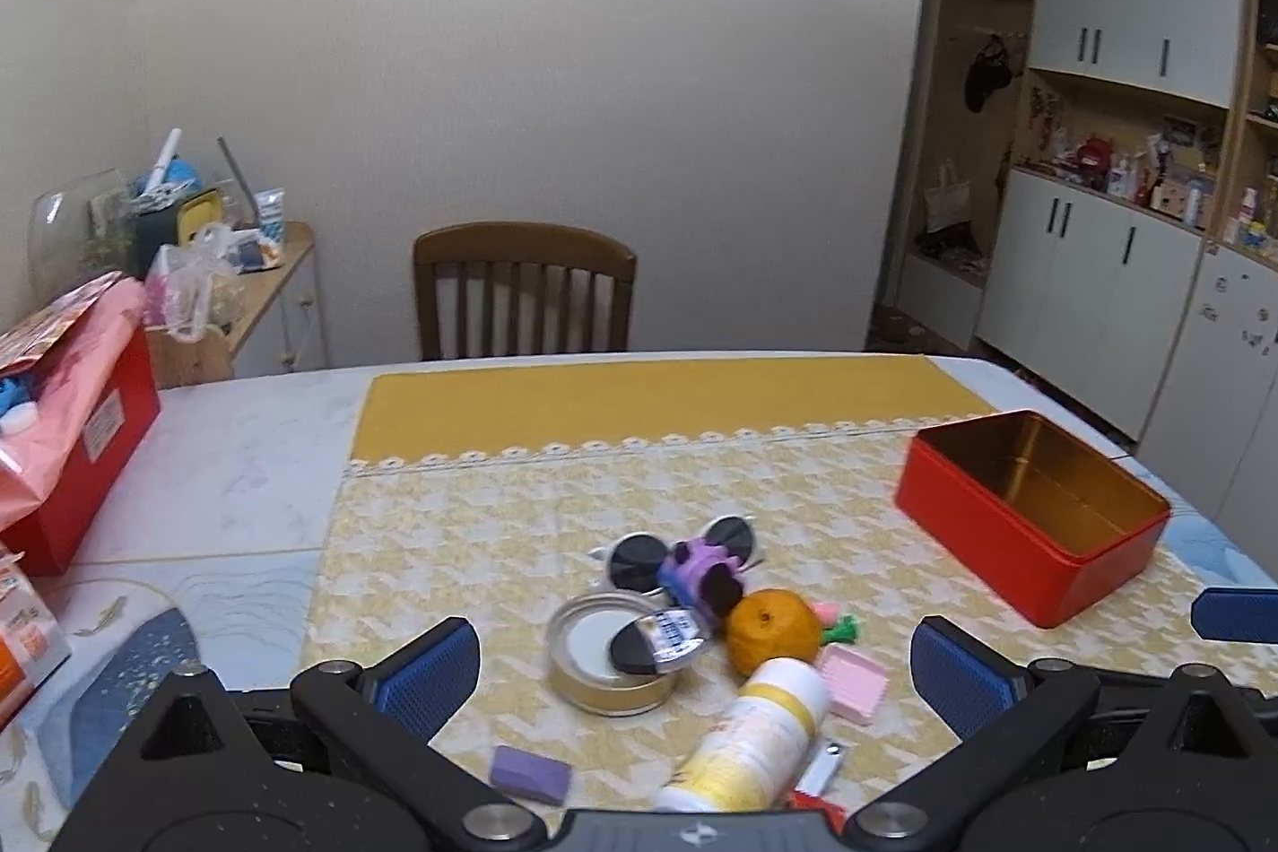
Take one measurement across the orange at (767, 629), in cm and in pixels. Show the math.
Real size ≈ 5.2 cm
Endpoints: (725, 640), (818, 618)
Size in pixels = √((818 - 725)² + (640 - 618)²) = 96 px
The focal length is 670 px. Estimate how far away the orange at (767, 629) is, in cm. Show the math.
Depth = focal length · real size / size in pixels = 670 · 5.2 / 96 = 36.3 cm
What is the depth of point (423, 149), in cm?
111.2
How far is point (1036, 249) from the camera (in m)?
2.42
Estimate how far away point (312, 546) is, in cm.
43.0
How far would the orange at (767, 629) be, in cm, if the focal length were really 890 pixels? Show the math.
Depth = focal length · real size / size in pixels = 890 · 5.2 / 96 = 48.2 cm
